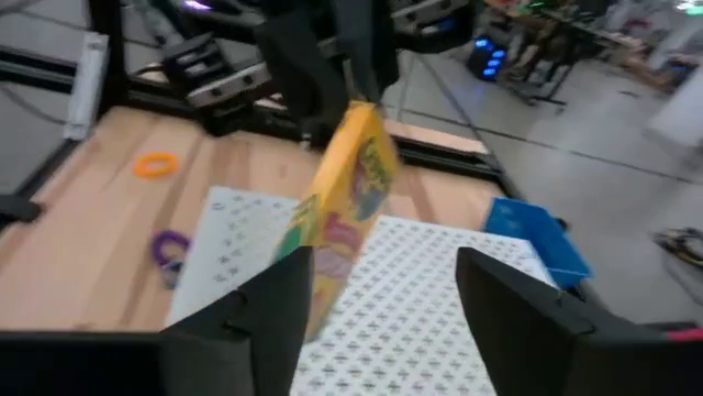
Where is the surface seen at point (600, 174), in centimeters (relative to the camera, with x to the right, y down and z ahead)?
(250.6, -25.7, 357.4)

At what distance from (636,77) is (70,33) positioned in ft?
23.089

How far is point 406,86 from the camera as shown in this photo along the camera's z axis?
3.814m

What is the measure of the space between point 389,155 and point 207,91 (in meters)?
0.120

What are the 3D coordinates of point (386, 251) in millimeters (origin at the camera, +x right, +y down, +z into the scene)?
(29, 43, 303)

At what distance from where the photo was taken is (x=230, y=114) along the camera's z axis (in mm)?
229

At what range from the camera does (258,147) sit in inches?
23.60

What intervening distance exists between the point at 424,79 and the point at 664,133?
3.789m

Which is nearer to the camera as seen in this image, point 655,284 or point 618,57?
point 655,284

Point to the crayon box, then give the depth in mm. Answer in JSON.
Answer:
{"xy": [341, 210], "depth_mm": 134}

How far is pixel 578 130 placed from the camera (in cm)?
442.9

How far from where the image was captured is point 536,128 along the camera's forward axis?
4.041 metres

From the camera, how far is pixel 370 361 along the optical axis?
22.3cm

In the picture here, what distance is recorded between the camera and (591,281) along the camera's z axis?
2167mm

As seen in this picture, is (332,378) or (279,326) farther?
(332,378)

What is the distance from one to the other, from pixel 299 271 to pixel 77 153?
1.698 feet

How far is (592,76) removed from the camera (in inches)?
228.20

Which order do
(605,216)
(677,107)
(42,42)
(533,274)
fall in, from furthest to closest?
(677,107) → (605,216) → (42,42) → (533,274)
